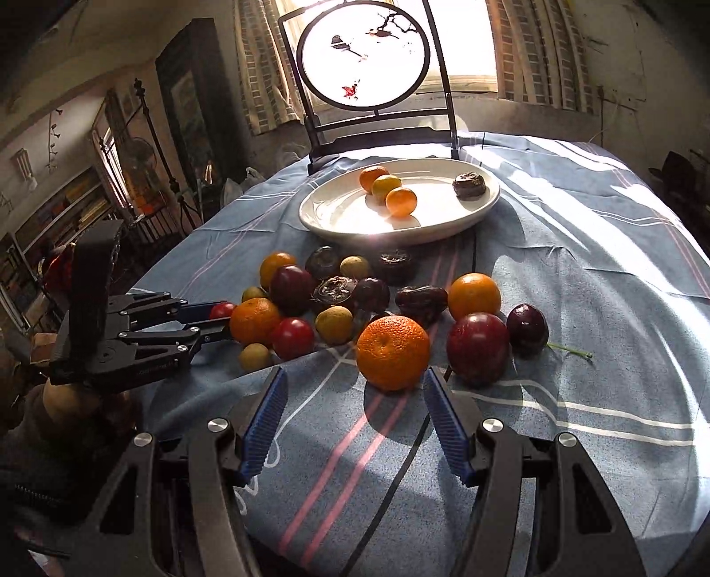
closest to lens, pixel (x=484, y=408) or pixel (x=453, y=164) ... Pixel (x=484, y=408).
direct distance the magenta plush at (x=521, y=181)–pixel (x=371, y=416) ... Magenta plush not visible.
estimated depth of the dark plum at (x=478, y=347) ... 13 cm.
